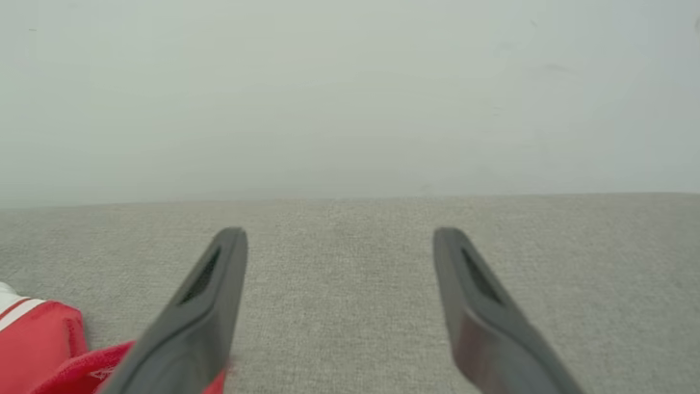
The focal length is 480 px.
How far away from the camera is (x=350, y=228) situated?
40.2 cm

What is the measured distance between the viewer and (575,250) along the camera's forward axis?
355 millimetres

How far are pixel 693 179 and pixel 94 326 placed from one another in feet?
2.251

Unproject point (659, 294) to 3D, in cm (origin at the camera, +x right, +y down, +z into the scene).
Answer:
(20.3, 6.4, 30.9)

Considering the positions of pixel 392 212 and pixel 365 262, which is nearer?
pixel 365 262

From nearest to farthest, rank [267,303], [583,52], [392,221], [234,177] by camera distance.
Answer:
[267,303] → [392,221] → [583,52] → [234,177]

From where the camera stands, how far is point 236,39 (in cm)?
57.7

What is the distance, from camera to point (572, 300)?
306 mm

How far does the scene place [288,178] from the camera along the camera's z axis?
664 millimetres

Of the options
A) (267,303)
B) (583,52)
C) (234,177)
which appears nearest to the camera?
(267,303)

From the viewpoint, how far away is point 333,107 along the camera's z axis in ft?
1.991

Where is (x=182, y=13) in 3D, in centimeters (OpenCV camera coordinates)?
(-20.5, -22.4, 56.9)

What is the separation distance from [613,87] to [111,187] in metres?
0.700

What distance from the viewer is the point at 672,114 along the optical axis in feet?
1.854

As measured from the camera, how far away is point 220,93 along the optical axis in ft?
2.012

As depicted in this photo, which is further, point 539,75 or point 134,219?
point 539,75

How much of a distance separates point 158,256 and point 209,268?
1.038ft

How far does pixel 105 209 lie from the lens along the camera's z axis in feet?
1.589

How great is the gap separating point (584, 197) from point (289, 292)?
0.965ft

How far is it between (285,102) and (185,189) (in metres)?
0.212

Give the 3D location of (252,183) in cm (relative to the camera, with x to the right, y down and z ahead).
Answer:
(-14.2, -2.0, 67.4)

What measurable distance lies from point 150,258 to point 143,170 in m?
0.350
